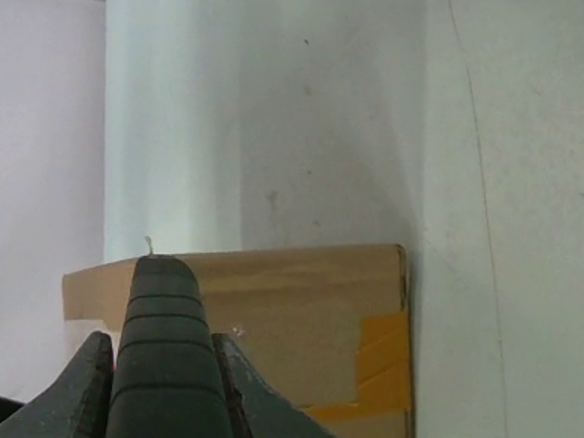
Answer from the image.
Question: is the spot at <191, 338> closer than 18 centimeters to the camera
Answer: yes

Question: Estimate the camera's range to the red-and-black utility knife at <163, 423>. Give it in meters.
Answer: 0.088 meters

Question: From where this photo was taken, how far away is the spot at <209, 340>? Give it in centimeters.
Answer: 12.2 centimeters

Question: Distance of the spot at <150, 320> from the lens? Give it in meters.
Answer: 0.120 meters

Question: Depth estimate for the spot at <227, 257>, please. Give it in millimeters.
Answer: 252 millimeters

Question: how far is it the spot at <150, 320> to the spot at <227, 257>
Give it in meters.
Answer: 0.132 meters

